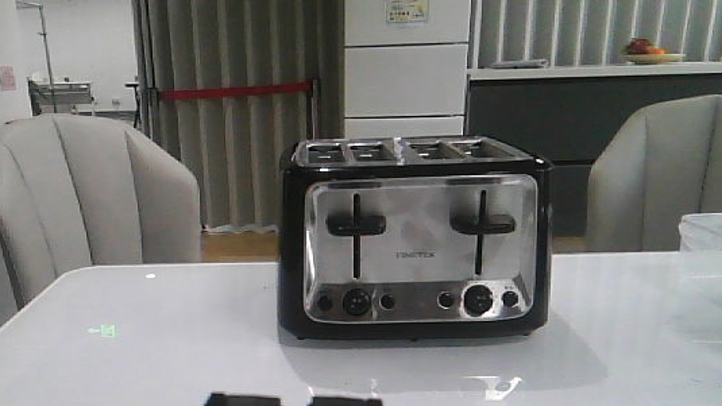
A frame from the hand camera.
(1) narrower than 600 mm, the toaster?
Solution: yes
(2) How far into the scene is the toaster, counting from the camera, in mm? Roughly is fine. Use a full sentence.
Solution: The toaster appears at a camera distance of 624 mm.
